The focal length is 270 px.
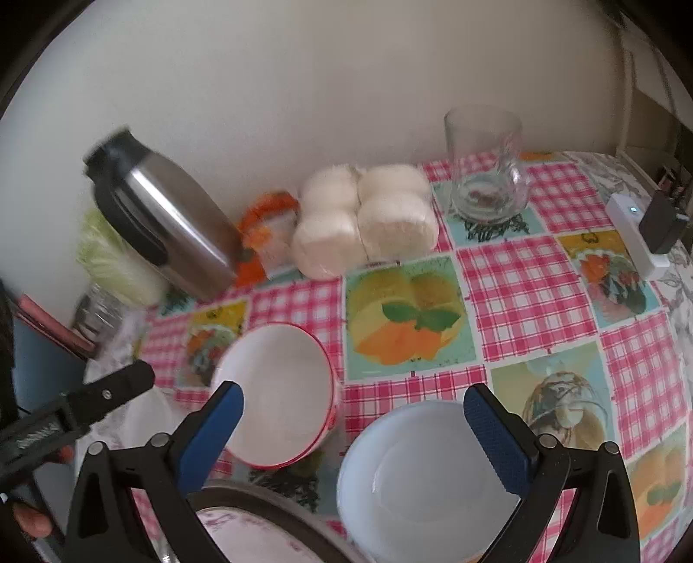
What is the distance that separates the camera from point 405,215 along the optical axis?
219 mm

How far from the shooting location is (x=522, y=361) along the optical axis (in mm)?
185

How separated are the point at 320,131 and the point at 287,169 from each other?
8.6 cm

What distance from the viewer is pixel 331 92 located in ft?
0.927

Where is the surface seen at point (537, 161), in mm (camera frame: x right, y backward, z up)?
(275, -279, 213)

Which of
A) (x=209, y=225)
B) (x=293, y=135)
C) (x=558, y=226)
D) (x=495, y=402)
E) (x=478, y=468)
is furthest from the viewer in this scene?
(x=293, y=135)

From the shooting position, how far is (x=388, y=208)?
8.76 inches

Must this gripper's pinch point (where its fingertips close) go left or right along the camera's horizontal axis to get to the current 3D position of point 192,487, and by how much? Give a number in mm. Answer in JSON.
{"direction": "left", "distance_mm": 50}

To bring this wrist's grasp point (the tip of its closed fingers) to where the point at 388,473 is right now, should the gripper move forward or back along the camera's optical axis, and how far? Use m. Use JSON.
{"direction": "forward", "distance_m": 0.025}

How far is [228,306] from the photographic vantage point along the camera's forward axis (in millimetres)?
331

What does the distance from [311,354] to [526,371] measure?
0.574 feet

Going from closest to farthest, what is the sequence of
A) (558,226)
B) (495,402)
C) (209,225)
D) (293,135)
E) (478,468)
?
(495,402), (478,468), (558,226), (209,225), (293,135)

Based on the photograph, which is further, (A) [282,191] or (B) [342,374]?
(A) [282,191]

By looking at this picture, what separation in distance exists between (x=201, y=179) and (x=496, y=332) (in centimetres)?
48.9

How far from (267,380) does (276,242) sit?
0.162 metres

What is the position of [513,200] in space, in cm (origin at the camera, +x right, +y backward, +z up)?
(17.6, -23.3, 11.3)

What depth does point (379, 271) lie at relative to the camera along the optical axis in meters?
0.277

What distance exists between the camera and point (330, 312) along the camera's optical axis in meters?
0.269

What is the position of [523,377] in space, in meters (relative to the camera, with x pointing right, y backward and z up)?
(0.141, -0.179, -0.059)

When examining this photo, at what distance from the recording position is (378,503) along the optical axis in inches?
5.69

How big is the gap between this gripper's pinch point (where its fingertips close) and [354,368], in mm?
106

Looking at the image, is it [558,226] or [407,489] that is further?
[558,226]

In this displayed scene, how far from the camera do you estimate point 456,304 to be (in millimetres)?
229

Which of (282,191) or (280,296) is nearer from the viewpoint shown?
(280,296)

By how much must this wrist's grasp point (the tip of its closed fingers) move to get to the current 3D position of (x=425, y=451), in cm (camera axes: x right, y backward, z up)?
(4.9, -2.6, -6.2)

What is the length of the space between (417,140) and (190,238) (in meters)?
0.353

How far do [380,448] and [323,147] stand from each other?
15.61 inches
